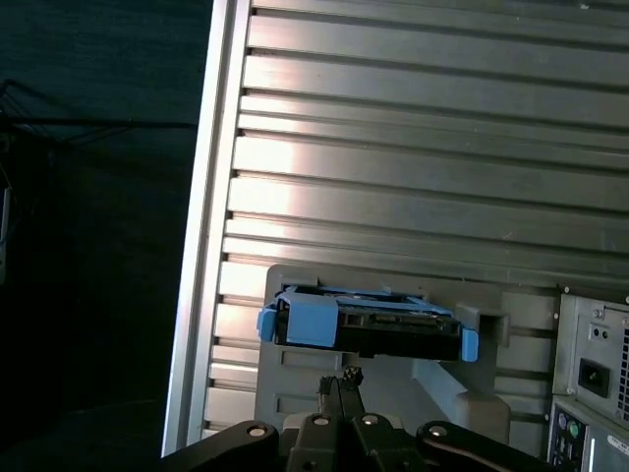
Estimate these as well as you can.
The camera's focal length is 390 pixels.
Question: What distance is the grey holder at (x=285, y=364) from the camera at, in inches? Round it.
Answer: 14

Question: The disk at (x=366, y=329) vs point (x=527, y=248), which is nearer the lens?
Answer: disk at (x=366, y=329)

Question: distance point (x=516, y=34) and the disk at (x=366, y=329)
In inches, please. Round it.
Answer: 13

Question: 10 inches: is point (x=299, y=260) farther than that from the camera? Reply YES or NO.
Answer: YES

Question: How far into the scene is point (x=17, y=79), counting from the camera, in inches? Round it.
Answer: 49

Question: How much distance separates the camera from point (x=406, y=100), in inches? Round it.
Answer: 15

